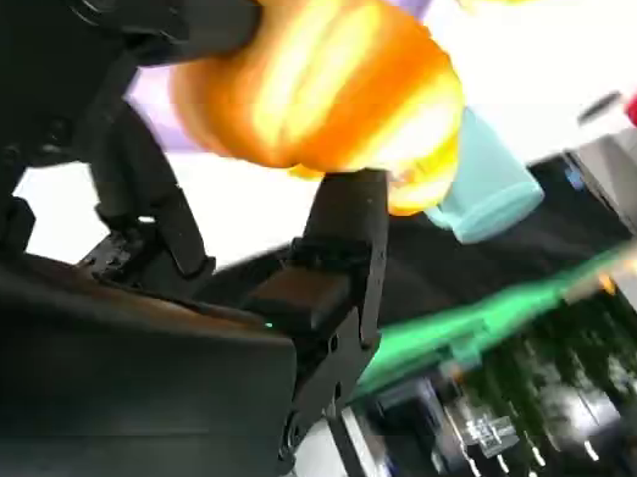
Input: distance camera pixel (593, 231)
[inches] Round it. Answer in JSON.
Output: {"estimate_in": 38}
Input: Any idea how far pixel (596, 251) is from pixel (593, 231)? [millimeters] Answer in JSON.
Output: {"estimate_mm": 43}
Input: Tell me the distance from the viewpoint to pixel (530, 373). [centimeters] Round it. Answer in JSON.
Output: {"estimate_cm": 392}
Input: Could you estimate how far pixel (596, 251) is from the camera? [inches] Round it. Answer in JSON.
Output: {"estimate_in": 37}
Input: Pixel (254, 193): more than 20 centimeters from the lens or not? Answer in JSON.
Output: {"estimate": true}
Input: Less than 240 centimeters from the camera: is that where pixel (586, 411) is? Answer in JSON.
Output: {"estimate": false}
